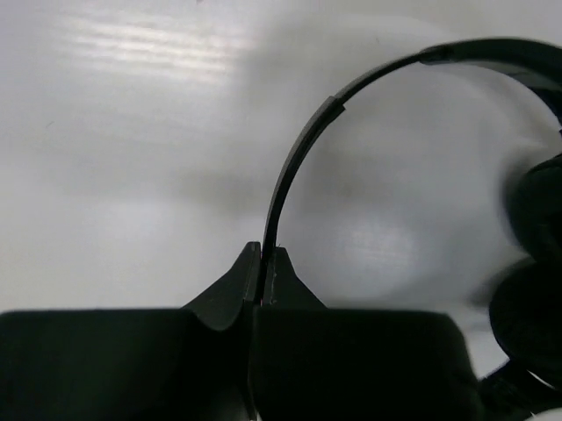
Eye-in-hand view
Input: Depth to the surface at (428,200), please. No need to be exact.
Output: Around 18 cm
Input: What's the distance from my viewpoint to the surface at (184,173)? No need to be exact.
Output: Around 17 cm
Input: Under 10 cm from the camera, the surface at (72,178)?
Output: Nope
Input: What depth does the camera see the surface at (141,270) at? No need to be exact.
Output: Around 19 cm
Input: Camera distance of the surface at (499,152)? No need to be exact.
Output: Around 17 cm
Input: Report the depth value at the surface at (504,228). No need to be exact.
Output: Around 19 cm
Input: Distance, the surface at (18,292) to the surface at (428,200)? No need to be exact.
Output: Around 23 cm
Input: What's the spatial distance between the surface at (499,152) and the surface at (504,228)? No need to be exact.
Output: Around 4 cm
